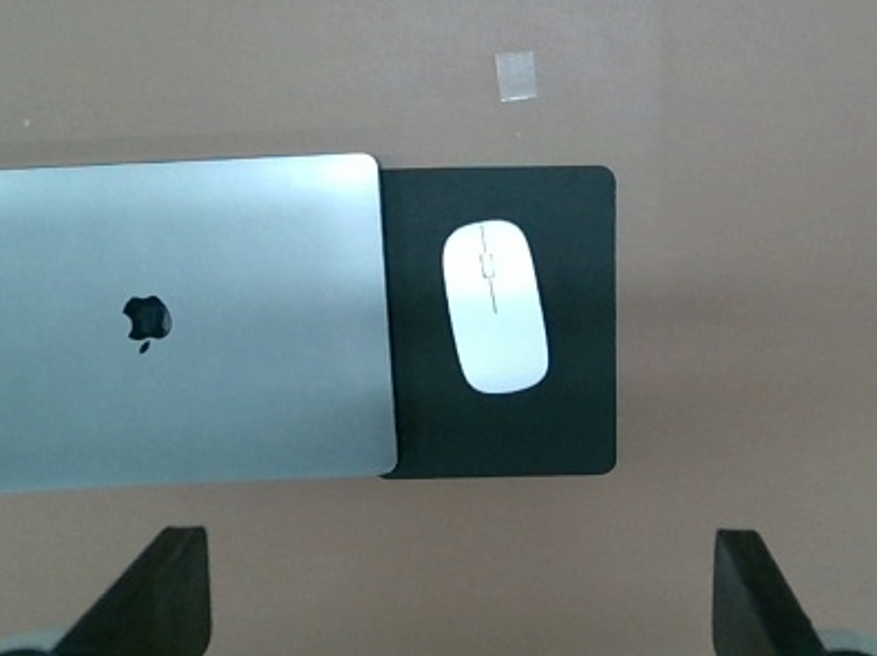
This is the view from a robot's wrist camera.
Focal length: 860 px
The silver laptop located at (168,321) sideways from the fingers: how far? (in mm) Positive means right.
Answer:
-213
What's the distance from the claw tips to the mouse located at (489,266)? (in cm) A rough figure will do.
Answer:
38
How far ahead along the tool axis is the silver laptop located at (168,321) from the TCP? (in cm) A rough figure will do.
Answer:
38
